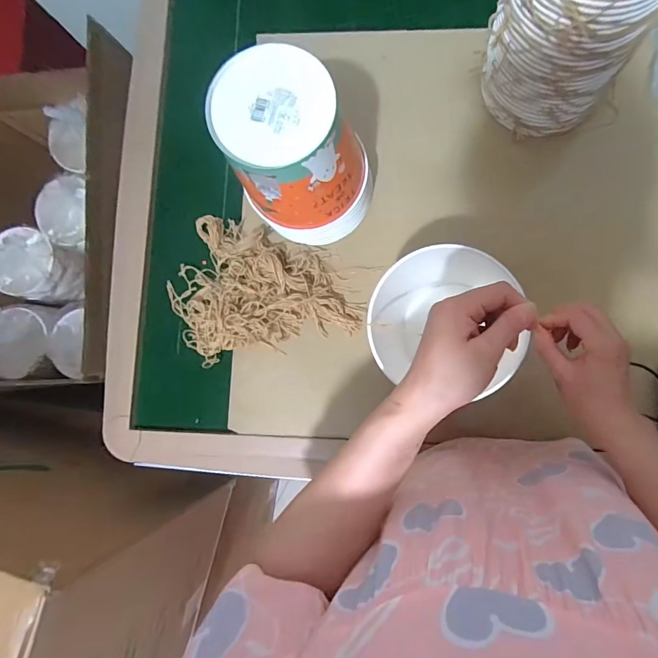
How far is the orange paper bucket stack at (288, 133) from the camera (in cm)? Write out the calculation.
Edges: (243, 50), (338, 241)
Real size ≈ 26.1 cm
Size in pixels = √((338 - 243)² + (241 - 50)²) = 213 px
Focal length ≈ 400 px
Depth = focal length × real size / size in pixels = 400 × 26.1 / 213 = 49.0 cm
